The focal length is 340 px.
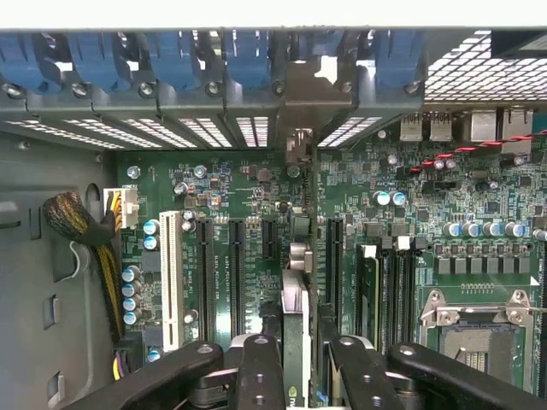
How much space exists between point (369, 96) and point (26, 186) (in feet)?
0.462

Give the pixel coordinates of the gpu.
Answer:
(296, 282)

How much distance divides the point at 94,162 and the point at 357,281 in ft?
0.576

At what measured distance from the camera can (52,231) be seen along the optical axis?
158 mm

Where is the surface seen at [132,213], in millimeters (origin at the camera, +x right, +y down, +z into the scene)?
(-84, 2, 201)

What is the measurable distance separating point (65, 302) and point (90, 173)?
0.233 feet

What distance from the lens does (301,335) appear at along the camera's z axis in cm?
13.1

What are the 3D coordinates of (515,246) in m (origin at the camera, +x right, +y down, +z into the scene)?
(0.157, 0.024, 0.215)

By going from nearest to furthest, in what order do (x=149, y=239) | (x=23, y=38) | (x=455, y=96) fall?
(x=23, y=38), (x=455, y=96), (x=149, y=239)

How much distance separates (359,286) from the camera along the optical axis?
216 mm

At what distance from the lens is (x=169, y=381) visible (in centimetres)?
8.5

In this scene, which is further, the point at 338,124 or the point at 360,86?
the point at 338,124

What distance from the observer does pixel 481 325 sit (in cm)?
21.6

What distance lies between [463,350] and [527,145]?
133 millimetres

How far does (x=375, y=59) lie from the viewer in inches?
3.68

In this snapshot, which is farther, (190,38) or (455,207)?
(455,207)

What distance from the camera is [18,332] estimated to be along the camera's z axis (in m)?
0.136

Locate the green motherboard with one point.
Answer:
(393, 183)

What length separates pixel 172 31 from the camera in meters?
0.063

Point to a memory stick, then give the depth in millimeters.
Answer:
[368, 285], 199 millimeters
